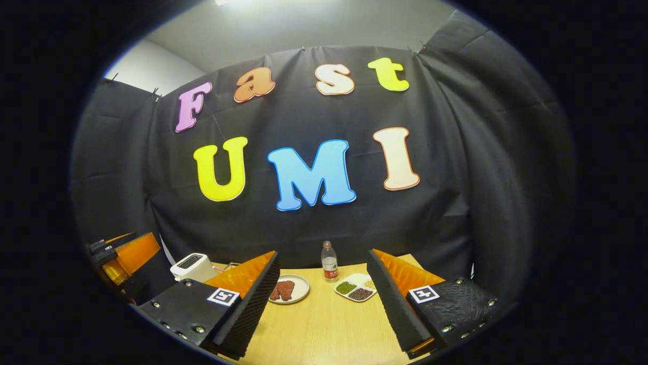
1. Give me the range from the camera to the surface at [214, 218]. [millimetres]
Approx. 718 mm.
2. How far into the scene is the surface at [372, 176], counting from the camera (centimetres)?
Approx. 68.8 cm.
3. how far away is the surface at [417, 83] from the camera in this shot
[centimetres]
Approx. 63.1 cm.
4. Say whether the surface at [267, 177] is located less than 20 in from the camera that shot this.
Nope.
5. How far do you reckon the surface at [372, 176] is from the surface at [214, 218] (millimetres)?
Approx. 793 mm.
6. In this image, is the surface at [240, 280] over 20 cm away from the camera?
Nope.
